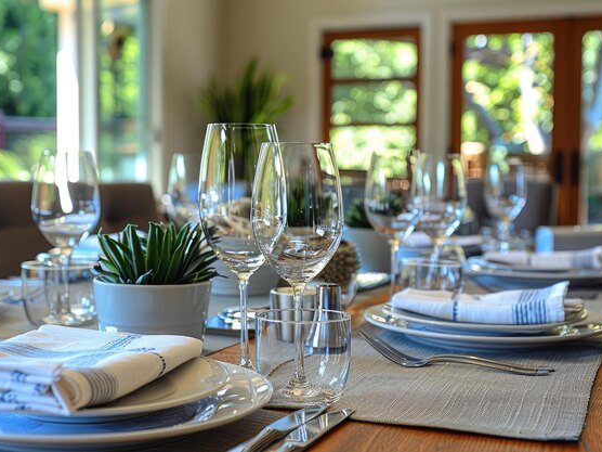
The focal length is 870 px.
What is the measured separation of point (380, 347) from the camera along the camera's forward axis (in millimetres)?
995

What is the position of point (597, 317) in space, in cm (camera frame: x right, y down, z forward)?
(38, 12, 111)

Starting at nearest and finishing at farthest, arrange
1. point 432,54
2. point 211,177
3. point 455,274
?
point 211,177, point 455,274, point 432,54

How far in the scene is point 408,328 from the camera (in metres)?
1.04

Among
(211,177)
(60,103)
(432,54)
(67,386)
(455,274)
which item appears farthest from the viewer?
(432,54)

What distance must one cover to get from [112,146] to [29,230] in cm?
381

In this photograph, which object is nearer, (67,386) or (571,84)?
(67,386)

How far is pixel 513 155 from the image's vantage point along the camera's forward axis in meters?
6.31

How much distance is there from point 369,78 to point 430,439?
6.07m

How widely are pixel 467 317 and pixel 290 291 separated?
0.22m

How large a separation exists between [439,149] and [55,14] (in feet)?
9.39

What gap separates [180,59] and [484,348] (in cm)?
574

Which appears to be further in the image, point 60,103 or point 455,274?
point 60,103

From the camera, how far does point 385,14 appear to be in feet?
21.3

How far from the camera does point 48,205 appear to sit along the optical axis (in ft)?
4.08

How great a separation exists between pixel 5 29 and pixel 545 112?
367 centimetres

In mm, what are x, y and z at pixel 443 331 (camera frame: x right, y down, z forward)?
(168, 124, 1026)

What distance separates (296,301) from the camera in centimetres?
84

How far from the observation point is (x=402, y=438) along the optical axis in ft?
2.20

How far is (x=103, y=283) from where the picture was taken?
939 mm

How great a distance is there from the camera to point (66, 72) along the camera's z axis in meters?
5.35

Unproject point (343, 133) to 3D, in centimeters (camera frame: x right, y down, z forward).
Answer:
(33, -71, 674)

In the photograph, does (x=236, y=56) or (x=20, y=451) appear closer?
(x=20, y=451)
